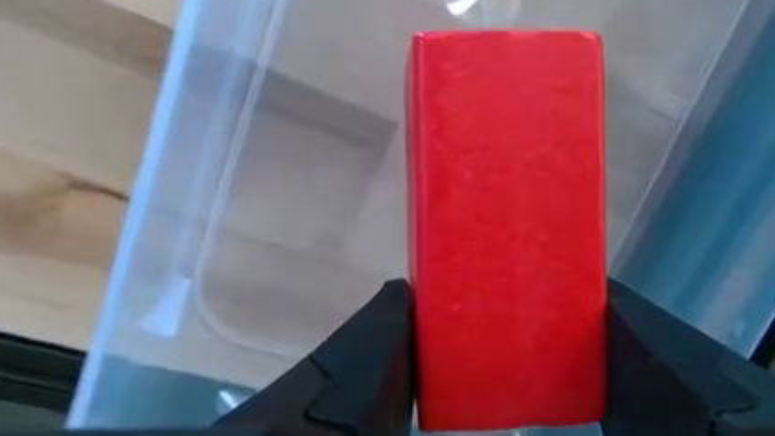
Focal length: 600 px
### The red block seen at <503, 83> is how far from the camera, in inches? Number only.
3.5

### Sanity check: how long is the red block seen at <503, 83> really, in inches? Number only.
2.4

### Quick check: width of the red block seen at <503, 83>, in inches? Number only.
1.2

